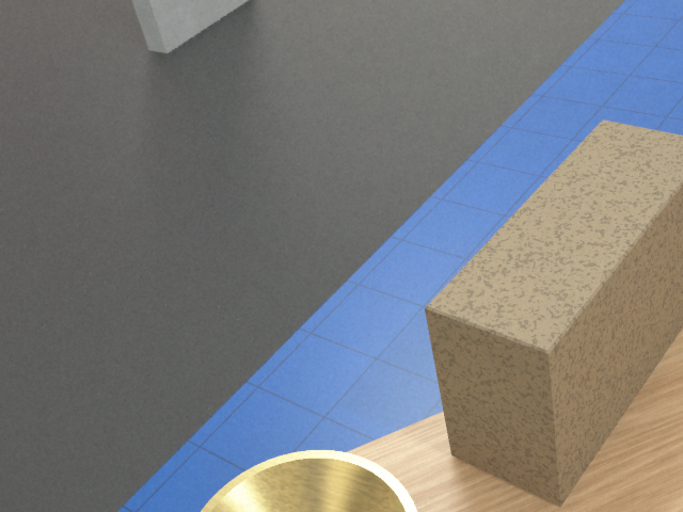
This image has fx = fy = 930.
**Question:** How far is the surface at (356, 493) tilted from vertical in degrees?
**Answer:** around 49 deg

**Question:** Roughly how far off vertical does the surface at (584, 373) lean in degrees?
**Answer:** around 0 deg

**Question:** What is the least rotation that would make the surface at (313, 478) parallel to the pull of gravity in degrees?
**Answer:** around 49 deg

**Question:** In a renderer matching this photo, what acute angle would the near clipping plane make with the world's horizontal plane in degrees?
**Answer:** around 53 deg

